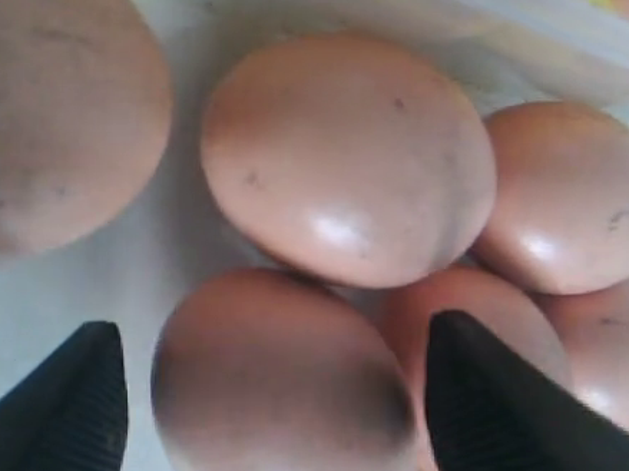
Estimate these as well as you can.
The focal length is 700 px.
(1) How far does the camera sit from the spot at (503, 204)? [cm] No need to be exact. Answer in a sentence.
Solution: The camera sees the spot at (503, 204) at a depth of 15 centimetres.
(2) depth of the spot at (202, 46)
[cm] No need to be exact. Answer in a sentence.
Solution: From the viewpoint of this photo, the spot at (202, 46) is 13 centimetres away.
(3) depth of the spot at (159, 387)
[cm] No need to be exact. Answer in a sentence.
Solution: Measured from the camera, the spot at (159, 387) is 12 centimetres away.
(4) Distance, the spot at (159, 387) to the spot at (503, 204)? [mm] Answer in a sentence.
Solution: The estimated distance from the spot at (503, 204) to the spot at (159, 387) is 76 millimetres.
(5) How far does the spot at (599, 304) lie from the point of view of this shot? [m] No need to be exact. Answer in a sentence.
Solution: The spot at (599, 304) appears at a camera distance of 0.18 metres.
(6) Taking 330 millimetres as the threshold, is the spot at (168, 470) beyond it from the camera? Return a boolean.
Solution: False
